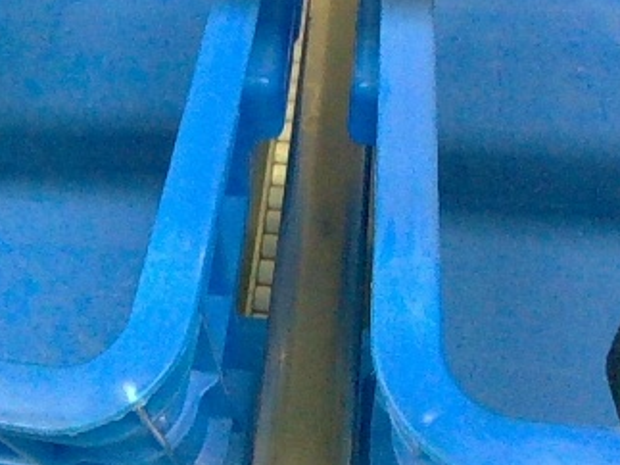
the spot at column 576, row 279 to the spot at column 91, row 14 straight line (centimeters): 29
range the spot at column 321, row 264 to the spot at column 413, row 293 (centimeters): 17
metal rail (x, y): column 315, row 266
